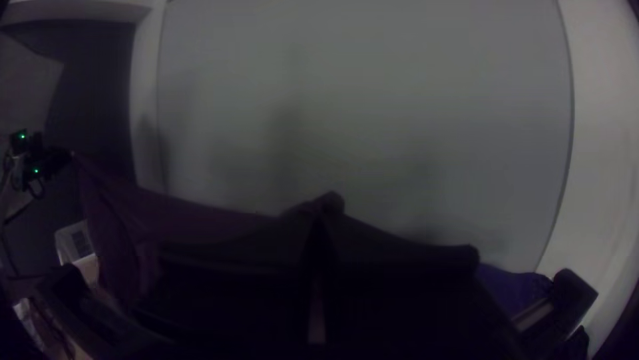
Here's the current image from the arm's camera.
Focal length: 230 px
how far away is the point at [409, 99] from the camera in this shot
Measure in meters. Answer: Approx. 0.585 meters
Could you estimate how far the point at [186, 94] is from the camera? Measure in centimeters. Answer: Approx. 94.2 centimeters
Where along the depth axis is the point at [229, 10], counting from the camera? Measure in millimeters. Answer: Approx. 776 millimeters
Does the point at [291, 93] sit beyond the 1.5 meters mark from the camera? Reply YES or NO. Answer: NO
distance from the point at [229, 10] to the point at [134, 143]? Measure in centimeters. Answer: Approx. 127.2 centimeters
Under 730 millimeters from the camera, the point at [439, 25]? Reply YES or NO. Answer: YES
